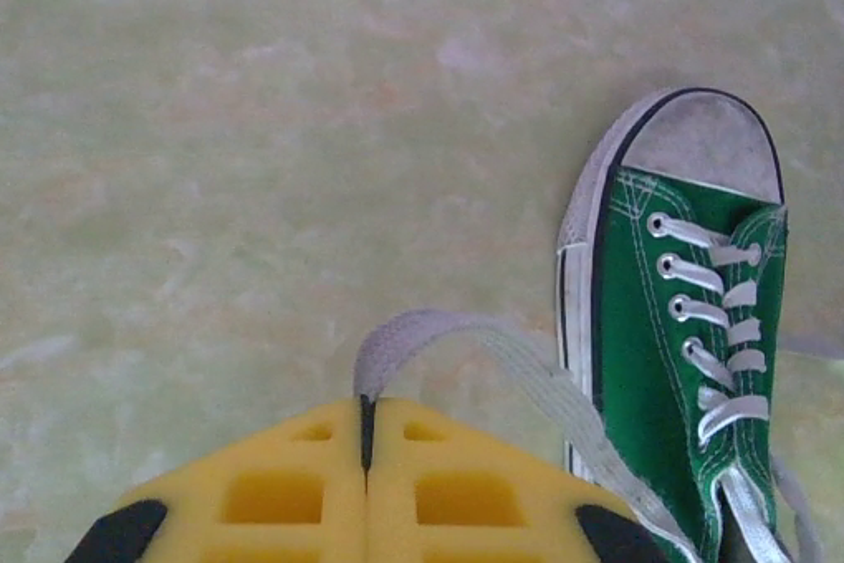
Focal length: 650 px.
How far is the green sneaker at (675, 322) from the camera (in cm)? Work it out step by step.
Physical size ≈ 18.1 cm
Endpoints: (654, 95), (698, 551)
Size in the image = √((698 − 654)² + (551 − 95)²) = 458 px
Depth = focal length × physical size / size in the image = 650 × 18.1 / 458 = 25.7 cm
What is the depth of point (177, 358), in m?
0.249
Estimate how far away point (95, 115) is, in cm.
27.1
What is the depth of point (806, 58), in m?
0.347
